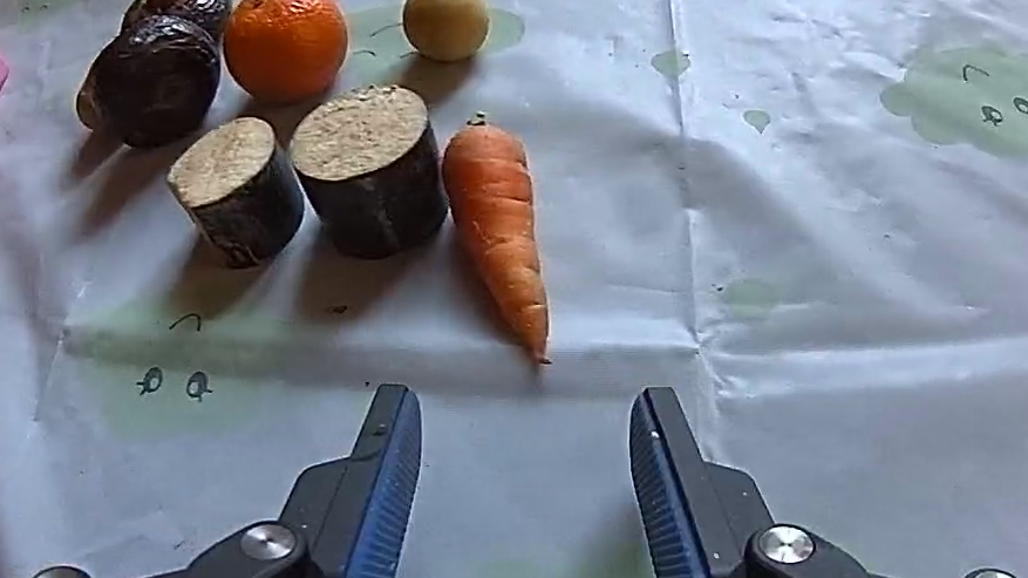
**Question:** open gripper how much for the carrot? Answer in inches.
**Answer:** Around 0.7 in.

**Question:** Please tell me how long the carrot is. Answer in inches.
**Answer:** Around 2.2 in.

**Question:** From this vantage point, how far off is the carrot? Answer in inches.
**Answer:** Around 6.2 in.

